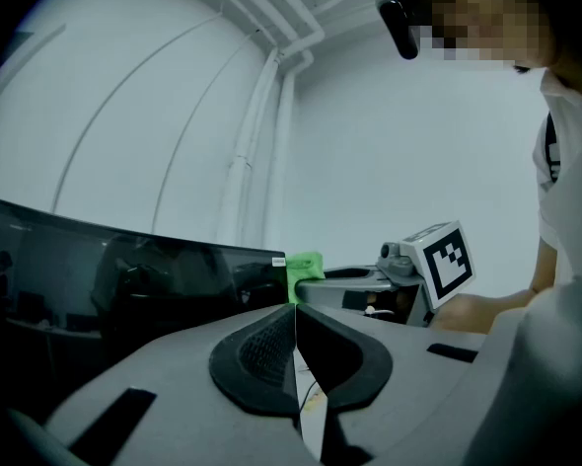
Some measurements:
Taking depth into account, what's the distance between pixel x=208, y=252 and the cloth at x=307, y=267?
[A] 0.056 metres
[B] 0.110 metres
[B]
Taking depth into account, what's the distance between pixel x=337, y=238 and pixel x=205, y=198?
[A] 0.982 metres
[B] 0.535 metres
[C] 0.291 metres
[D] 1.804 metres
[B]
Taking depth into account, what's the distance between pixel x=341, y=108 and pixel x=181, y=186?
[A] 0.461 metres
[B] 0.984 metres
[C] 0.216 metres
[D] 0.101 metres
[B]
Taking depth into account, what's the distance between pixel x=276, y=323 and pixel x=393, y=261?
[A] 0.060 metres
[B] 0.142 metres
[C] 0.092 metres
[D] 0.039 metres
[B]
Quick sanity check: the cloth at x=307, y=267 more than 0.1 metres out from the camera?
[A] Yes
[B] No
[A]
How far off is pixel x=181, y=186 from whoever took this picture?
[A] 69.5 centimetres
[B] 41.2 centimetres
[B]
